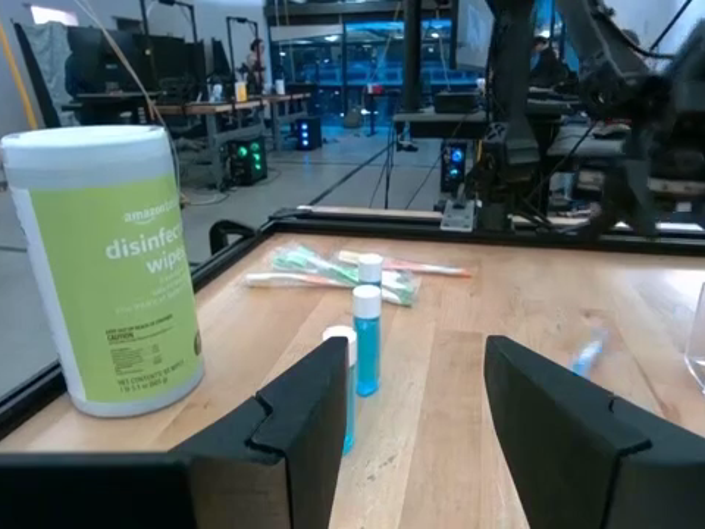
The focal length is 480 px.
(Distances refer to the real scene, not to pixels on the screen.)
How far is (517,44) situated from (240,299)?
0.505m

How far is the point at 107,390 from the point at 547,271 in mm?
550

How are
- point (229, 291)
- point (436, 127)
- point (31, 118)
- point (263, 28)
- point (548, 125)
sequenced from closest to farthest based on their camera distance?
1. point (229, 291)
2. point (548, 125)
3. point (436, 127)
4. point (31, 118)
5. point (263, 28)

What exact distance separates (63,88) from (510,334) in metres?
4.147

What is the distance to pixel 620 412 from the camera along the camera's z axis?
0.066 metres

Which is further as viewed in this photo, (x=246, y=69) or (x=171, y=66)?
(x=246, y=69)

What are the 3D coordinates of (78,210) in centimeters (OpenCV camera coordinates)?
(-18.3, -3.6, 32.4)

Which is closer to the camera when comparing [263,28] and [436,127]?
[436,127]

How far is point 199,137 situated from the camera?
16.084ft

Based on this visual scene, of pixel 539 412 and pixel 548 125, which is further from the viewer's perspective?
pixel 548 125

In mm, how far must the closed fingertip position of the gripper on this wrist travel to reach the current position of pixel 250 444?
56

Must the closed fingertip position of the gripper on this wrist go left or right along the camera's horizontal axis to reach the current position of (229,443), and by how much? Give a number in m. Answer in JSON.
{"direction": "left", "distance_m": 0.030}

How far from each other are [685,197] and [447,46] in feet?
3.683

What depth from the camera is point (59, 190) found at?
0.318m

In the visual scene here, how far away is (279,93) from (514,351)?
5794mm

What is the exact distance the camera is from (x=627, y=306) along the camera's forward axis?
54.8 cm

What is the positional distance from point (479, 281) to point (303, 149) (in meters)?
5.403

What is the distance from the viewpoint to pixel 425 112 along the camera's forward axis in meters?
1.405

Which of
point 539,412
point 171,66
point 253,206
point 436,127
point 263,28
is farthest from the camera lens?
point 263,28

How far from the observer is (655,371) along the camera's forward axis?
42.5 cm

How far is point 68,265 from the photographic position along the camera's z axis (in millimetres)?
337

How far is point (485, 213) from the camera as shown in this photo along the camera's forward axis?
766 mm

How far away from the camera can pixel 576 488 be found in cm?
6.5

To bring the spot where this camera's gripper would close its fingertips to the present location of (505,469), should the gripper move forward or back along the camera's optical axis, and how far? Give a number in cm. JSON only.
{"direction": "forward", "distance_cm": 21.7}

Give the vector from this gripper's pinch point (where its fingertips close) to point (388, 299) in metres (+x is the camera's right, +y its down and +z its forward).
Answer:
(0.030, 0.022, 0.477)

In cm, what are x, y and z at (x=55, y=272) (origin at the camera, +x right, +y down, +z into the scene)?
(-20.9, 0.6, 34.0)

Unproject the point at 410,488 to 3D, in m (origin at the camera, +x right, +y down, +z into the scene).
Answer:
(0.039, 0.150, 0.314)
